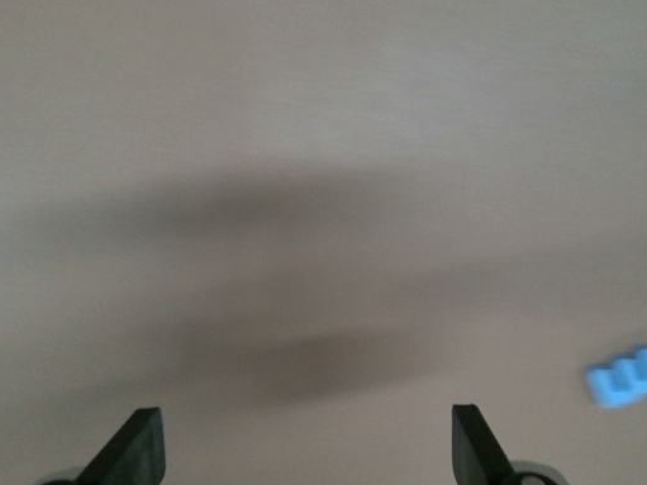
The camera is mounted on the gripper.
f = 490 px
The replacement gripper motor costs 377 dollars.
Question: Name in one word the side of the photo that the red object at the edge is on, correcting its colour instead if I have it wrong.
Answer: Blue

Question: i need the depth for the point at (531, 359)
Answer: 25.9 cm

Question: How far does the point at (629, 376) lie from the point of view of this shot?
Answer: 25.5 cm

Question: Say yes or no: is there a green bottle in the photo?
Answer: No, there isn't

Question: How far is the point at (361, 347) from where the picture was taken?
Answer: 26.0 cm

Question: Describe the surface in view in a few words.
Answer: A plain, smooth greyish-beige surface

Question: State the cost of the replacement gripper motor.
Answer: 377 dollars

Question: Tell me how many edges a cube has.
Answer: 12 edges

